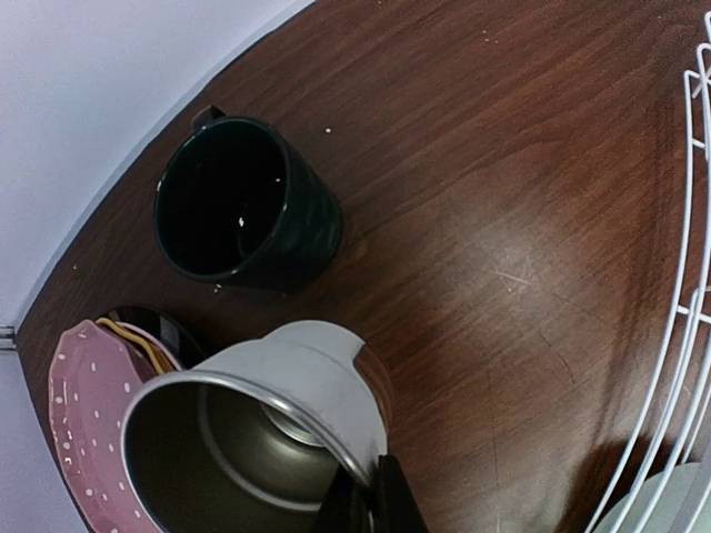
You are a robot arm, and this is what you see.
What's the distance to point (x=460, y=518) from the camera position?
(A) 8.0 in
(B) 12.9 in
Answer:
(A) 8.0 in
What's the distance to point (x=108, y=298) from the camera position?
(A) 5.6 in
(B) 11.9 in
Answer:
(B) 11.9 in
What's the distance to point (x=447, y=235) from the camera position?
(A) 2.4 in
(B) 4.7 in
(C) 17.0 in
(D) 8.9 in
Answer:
(D) 8.9 in
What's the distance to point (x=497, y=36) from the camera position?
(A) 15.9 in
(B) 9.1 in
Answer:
(B) 9.1 in
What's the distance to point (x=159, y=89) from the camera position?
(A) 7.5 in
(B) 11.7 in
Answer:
(B) 11.7 in
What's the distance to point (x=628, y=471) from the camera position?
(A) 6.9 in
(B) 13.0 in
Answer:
(A) 6.9 in
